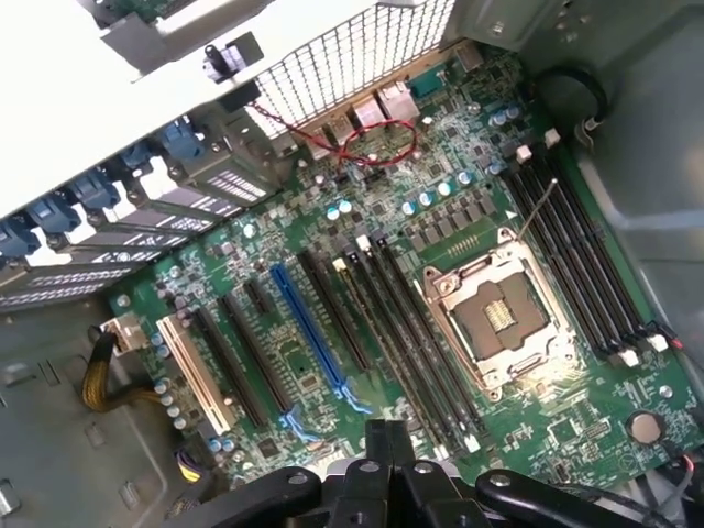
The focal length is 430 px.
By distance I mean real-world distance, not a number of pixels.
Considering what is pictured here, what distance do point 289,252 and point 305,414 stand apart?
111mm

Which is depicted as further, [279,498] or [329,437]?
[329,437]

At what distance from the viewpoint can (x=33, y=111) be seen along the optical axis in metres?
0.312

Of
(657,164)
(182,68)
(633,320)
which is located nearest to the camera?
(182,68)

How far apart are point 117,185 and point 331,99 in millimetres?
121

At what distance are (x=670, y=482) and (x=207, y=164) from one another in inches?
14.23

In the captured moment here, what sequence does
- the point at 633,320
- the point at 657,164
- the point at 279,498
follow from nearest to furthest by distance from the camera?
the point at 279,498 → the point at 657,164 → the point at 633,320

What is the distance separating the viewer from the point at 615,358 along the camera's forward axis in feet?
0.886

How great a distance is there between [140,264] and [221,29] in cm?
17.4

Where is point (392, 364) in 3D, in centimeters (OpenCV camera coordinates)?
(2.7, 6.3, 28.7)

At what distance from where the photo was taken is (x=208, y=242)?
294 millimetres

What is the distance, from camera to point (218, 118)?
18.7 centimetres

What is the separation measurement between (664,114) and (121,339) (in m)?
0.321

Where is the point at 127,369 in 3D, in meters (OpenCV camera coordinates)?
(-0.149, 0.067, 0.287)

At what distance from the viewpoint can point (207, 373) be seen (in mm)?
291

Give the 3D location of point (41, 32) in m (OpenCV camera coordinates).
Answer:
(-0.223, -0.171, 0.309)

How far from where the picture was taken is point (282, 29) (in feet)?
0.451

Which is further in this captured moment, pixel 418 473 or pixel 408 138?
pixel 408 138

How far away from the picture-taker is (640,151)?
22.8cm

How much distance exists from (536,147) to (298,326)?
0.192 metres

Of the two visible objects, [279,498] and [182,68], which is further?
[182,68]

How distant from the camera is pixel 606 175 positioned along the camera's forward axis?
0.880 feet

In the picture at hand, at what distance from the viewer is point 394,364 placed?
0.287m
